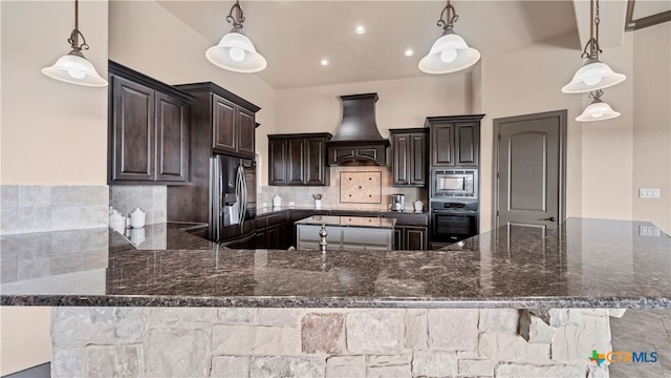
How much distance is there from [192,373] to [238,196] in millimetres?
2789

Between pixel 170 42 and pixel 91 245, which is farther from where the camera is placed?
pixel 170 42

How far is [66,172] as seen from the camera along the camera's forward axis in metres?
2.10

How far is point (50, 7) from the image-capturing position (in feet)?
6.62

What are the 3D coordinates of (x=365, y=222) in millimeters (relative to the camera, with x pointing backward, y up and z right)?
(-3781, -415, 375)

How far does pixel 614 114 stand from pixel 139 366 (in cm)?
378

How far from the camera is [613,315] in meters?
0.94

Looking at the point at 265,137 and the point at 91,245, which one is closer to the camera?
the point at 91,245

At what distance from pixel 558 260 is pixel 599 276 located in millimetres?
190

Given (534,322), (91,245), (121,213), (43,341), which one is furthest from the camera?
(121,213)

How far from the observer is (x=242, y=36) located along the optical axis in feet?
6.17

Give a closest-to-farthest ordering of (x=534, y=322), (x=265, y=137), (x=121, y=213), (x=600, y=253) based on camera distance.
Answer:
(x=534, y=322) → (x=600, y=253) → (x=121, y=213) → (x=265, y=137)

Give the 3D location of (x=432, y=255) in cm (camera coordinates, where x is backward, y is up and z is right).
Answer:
(-112, -25, 36)

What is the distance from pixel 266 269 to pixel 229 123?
2.96 meters

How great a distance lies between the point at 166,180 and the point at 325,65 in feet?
10.5

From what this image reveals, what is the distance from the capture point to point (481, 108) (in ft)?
15.1

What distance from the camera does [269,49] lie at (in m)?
4.43

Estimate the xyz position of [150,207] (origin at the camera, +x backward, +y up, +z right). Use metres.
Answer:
(-3.17, -0.19, -1.95)

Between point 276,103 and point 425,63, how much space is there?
470 cm

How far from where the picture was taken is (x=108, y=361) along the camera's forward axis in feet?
3.18

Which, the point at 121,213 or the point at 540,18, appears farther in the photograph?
the point at 540,18

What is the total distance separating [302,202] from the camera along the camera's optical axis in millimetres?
6078

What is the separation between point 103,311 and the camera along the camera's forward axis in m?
0.98
